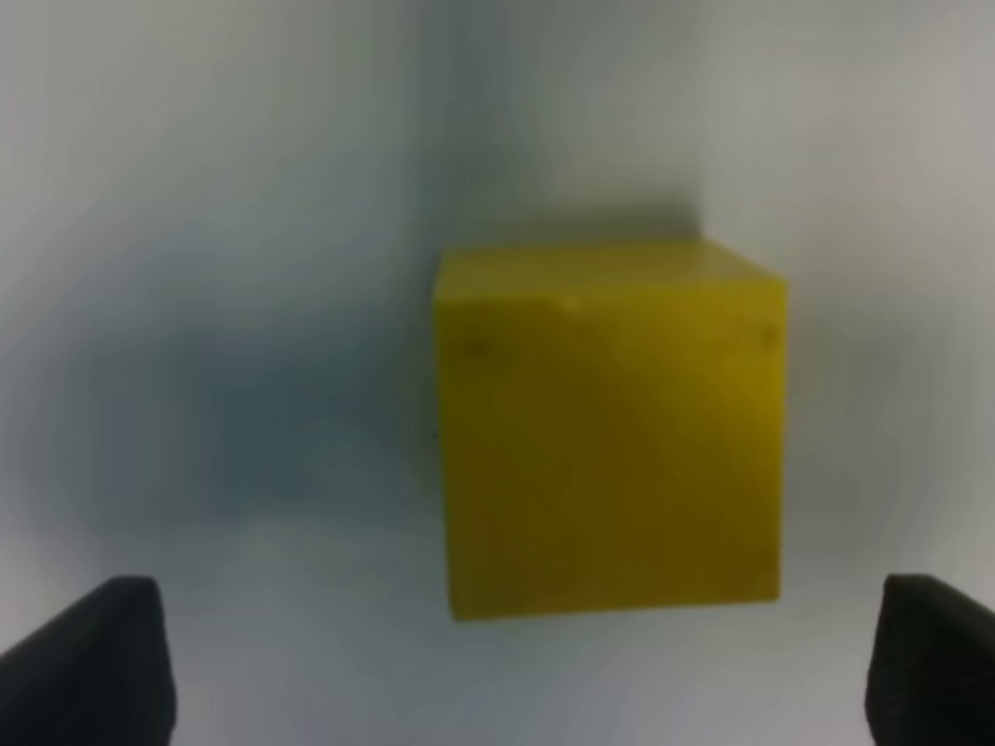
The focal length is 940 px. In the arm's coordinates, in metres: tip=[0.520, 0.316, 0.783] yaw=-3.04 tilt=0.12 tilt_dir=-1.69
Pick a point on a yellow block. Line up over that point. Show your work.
Yellow block: pixel (605, 426)
Going straight down, the gripper lands at: (532, 608)
Offset right in the picture ~ 0.009 m
Offset up in the picture ~ 0.027 m
Picture right, in the arm's axes = (cos(yaw), sin(yaw)) = (cos(-3.04), sin(-3.04)) = (-0.995, -0.101)
Picture up, in the arm's axes = (-sin(yaw), cos(yaw)) = (0.101, -0.995)
Move = offset right * picture right + offset up * picture up = 0.009 * (-0.995, -0.101) + 0.027 * (0.101, -0.995) = (-0.006, -0.028) m
New position = tip + move = (0.520, 0.316) + (-0.006, -0.028) = (0.514, 0.288) m
Length of the move = sqrt((-0.006)**2 + (-0.028)**2) = 0.029 m
Already lined up (within 0.02 m)? 0.029 >= 0.02, so no
